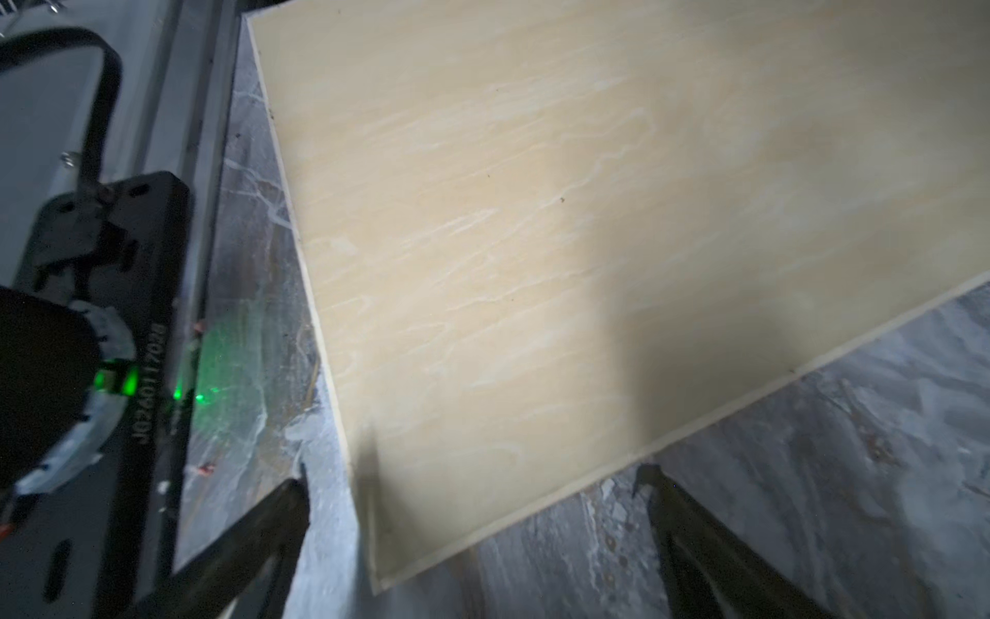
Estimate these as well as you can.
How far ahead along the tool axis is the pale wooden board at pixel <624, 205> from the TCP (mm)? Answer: 87 mm.
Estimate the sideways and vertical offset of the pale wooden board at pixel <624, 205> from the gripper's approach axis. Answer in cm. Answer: Right by 6.1 cm, then up by 5.7 cm.
